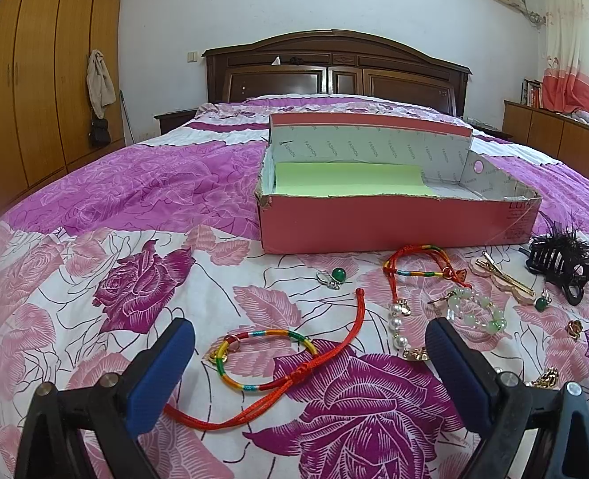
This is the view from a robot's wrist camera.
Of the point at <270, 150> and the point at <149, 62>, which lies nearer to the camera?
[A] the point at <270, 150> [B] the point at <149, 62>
A
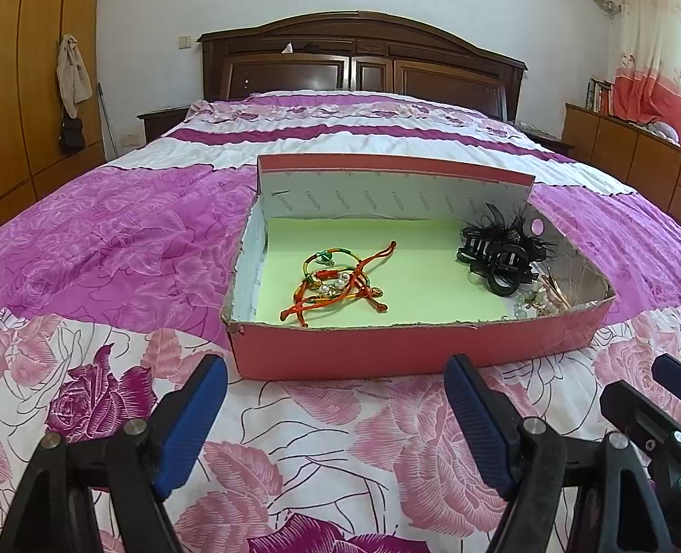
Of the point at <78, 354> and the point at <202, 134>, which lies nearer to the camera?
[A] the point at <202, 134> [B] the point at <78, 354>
B
